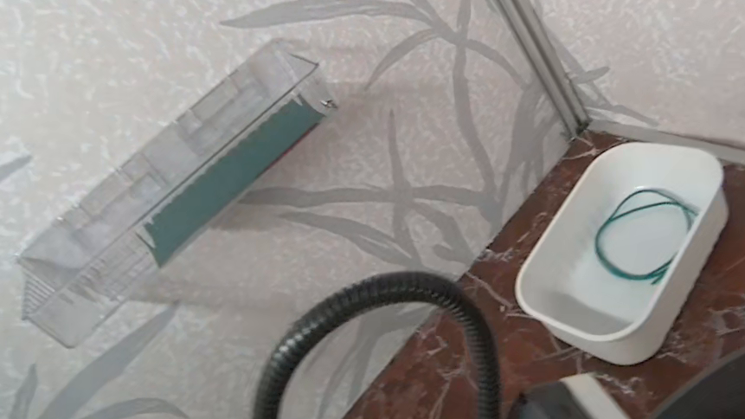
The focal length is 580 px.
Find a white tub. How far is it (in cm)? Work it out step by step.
Location: (606, 313)
Opposite edges: (560, 207), (696, 278)
Span in the image = sqrt((696 - 560)**2 + (278 - 207)**2) = 153 px
Actual span ~ 17.2 cm
Distance = focal length * actual span / span in the image = 580 * 17.2 / 153 = 65.2 cm
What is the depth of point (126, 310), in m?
0.683
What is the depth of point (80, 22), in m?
0.612
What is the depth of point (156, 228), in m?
0.627
